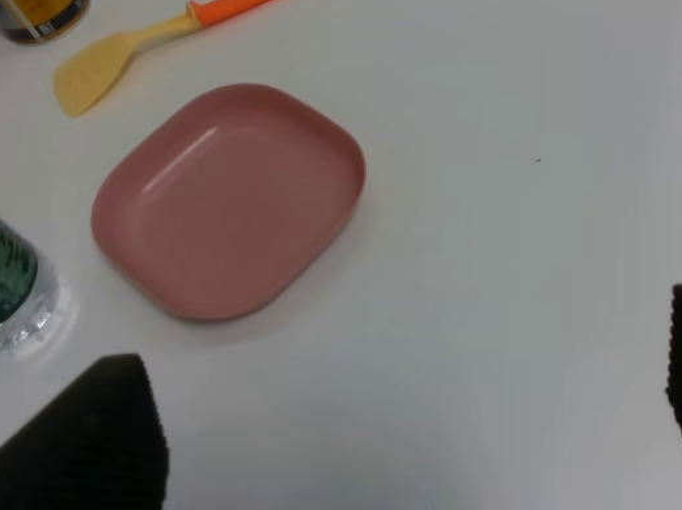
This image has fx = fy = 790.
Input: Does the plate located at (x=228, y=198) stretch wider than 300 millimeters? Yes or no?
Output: no
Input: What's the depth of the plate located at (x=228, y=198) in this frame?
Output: ~46.9 centimeters
